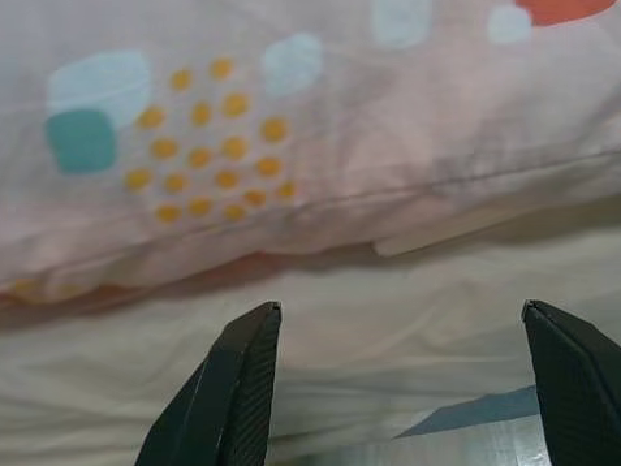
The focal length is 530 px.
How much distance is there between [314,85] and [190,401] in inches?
3.81

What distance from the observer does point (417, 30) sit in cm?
14.1

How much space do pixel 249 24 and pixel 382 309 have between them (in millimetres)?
138

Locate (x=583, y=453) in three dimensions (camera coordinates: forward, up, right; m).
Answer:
(0.080, -0.035, 0.044)

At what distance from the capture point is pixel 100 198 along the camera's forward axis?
175 millimetres

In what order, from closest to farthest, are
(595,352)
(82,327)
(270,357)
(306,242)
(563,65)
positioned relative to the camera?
(595,352), (270,357), (563,65), (306,242), (82,327)

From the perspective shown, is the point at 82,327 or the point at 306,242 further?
the point at 82,327

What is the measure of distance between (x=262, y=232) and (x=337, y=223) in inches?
1.03

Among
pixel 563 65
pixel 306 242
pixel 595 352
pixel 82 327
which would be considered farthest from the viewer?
pixel 82 327

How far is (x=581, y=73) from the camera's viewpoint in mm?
140

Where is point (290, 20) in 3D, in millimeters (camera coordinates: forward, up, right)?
(145, 57, -5)

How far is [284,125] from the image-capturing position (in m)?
0.154

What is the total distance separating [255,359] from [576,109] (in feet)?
0.372

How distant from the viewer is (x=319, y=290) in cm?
23.5

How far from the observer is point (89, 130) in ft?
0.538

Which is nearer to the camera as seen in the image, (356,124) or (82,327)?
(356,124)

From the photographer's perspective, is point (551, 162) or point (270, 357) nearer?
point (270, 357)

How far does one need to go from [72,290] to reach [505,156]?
0.170 metres

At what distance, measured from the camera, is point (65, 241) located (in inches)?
7.38

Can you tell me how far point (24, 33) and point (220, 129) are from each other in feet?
0.209

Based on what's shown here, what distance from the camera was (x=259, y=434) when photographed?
0.298 feet

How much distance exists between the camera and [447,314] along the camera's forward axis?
0.782ft

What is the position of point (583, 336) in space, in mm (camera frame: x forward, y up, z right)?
(89, -18, 48)
